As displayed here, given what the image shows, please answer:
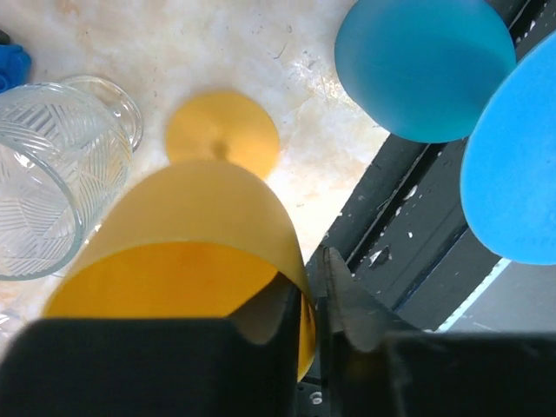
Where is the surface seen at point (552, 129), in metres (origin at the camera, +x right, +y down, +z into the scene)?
(0.071, -0.021, 0.090)

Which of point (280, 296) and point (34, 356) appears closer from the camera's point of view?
point (34, 356)

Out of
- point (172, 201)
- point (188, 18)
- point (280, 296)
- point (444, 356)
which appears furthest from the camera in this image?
point (188, 18)

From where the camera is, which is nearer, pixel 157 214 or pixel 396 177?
pixel 157 214

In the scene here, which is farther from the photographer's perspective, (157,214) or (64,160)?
(64,160)

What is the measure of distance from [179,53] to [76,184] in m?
0.115

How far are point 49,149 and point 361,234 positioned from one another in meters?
0.224

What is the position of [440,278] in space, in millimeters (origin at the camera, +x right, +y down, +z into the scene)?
(145, 63, 323)

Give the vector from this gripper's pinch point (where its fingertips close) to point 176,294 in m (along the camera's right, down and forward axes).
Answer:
(-0.056, 0.016, 0.012)

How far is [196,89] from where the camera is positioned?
24.1 cm

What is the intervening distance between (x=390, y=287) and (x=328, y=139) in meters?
0.153

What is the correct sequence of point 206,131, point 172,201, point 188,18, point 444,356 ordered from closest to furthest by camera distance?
point 444,356 → point 172,201 → point 188,18 → point 206,131

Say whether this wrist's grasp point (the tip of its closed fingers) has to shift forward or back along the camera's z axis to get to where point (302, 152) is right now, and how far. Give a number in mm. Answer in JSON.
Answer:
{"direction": "forward", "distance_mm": 116}

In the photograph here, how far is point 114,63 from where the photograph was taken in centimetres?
23.2

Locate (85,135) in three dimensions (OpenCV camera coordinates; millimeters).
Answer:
(-82, -31, 170)

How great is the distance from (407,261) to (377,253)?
30mm

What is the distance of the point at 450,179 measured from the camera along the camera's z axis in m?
0.278

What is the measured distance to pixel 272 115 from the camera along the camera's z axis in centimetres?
25.0

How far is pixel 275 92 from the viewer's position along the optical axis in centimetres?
24.3

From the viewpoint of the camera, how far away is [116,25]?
0.727 feet

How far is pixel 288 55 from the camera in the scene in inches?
9.13

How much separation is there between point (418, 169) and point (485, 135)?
0.196 m

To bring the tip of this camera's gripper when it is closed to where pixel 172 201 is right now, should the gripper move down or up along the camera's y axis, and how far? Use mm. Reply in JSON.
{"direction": "up", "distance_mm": 22}

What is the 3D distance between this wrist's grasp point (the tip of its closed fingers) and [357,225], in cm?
16.1

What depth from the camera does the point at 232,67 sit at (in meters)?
0.235

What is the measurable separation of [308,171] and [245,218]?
0.522 ft

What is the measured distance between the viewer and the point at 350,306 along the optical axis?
3.40 inches
